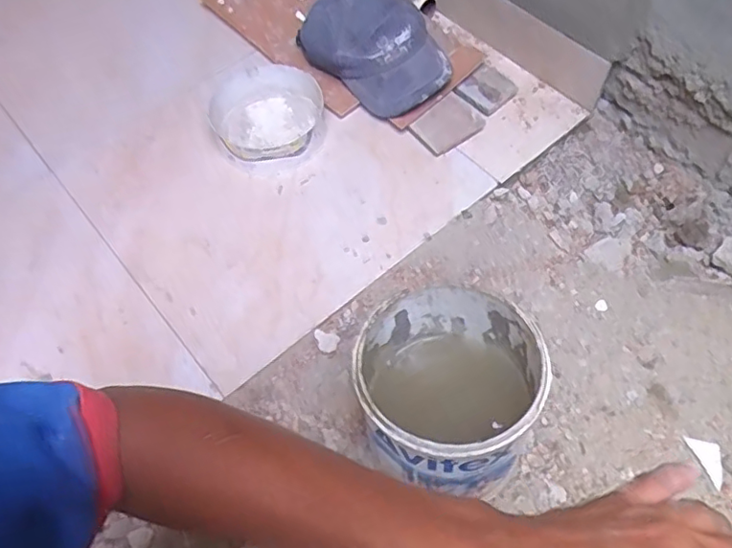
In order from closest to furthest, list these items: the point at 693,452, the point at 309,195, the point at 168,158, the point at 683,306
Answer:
1. the point at 693,452
2. the point at 683,306
3. the point at 309,195
4. the point at 168,158

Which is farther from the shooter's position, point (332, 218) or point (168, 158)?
point (168, 158)

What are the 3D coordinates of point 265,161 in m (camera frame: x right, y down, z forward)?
(-0.147, -0.166, 0.888)

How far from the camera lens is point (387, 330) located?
640 millimetres

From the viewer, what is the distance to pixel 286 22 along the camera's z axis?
40.20 inches

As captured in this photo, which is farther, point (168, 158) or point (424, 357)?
point (168, 158)

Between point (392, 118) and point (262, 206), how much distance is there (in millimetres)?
238

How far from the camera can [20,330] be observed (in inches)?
31.81

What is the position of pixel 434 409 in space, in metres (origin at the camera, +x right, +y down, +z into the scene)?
(0.089, 0.177, 0.786)

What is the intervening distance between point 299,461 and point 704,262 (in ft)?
2.320

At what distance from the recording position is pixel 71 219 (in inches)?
34.50

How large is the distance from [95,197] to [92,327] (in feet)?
0.673

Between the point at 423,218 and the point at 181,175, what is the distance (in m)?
0.394

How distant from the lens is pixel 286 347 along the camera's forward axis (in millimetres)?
786

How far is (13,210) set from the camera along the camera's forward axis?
921mm

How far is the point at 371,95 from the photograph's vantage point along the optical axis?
90.9cm

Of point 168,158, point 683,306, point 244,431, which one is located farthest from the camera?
point 168,158

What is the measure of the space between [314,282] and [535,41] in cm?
49.5

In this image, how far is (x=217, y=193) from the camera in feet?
3.011

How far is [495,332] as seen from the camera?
64.6 cm

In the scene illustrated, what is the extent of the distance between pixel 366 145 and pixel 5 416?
2.221ft

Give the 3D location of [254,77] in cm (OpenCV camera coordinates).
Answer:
(-16.7, -29.4, 90.1)

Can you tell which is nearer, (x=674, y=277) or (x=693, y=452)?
(x=693, y=452)
